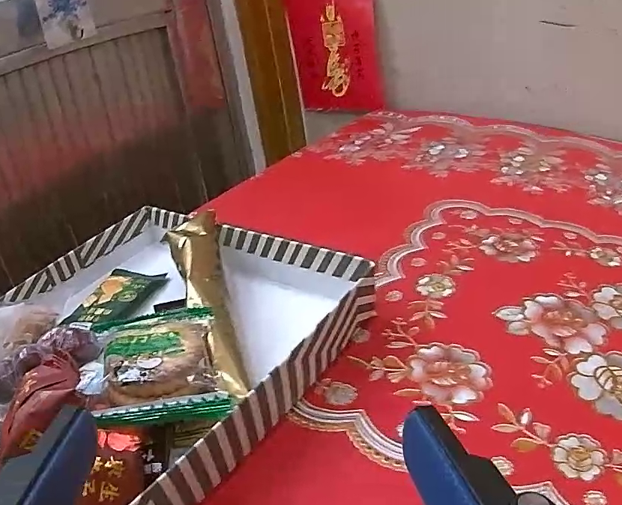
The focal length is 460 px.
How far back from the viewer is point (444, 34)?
0.627m

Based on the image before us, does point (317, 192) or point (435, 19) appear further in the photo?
point (435, 19)

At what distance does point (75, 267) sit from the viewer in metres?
0.337

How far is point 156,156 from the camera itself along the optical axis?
656 mm

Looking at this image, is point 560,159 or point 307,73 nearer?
point 560,159

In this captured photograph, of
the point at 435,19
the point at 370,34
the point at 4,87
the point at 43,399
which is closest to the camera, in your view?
the point at 43,399

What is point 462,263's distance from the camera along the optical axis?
33.0cm

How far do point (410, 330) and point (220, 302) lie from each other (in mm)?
115

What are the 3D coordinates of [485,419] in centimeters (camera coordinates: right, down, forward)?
(9.0, 8.1, 21.0)

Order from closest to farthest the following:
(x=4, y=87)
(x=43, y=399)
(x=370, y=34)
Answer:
(x=43, y=399) → (x=4, y=87) → (x=370, y=34)

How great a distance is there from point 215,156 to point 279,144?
0.129 meters

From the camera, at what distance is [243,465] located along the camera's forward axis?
7.90 inches

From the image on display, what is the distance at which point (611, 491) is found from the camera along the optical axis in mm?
160

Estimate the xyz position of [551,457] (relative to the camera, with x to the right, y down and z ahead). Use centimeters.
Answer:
(11.9, 9.4, 18.4)

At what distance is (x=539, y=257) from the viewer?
324 mm

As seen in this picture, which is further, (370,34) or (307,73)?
(307,73)

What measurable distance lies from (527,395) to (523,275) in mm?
115

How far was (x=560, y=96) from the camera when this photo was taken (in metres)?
0.572

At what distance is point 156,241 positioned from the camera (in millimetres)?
395

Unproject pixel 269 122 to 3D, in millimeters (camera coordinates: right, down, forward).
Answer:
(-70, -232, 799)

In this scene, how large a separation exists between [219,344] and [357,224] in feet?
0.641

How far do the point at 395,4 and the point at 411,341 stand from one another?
0.584 meters

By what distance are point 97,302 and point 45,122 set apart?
0.325 m
